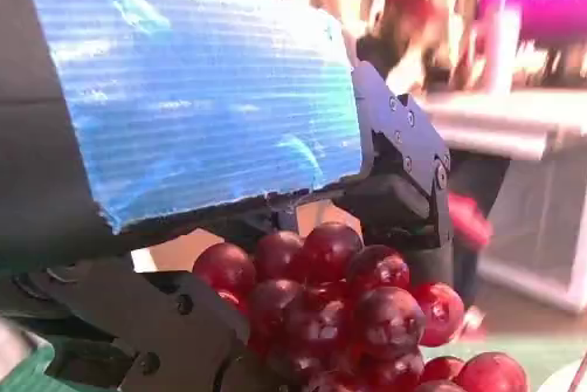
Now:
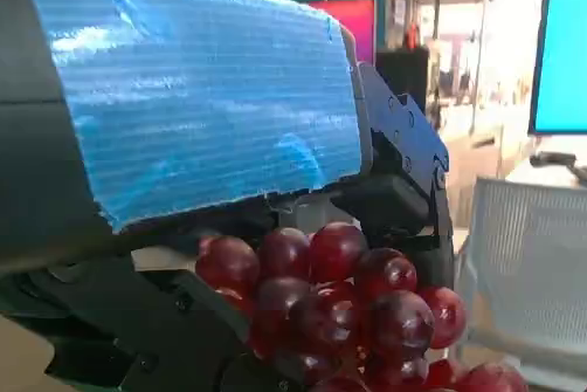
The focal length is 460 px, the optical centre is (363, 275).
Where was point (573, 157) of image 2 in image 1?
out of view
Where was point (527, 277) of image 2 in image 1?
out of view
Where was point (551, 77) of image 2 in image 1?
out of view
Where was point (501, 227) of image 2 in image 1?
out of view
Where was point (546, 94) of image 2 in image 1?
out of view
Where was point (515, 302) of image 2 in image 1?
out of view
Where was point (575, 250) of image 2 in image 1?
out of view
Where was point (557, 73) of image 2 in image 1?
out of view
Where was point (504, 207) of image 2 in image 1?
out of view
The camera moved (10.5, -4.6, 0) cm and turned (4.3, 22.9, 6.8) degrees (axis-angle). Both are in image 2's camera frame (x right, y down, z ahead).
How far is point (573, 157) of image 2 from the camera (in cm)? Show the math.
In image 1: out of view, so can't triangulate
Estimated depth: about 139.5 cm
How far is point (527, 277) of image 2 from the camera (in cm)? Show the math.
In image 1: out of view, so can't triangulate
Estimated depth: about 103.9 cm
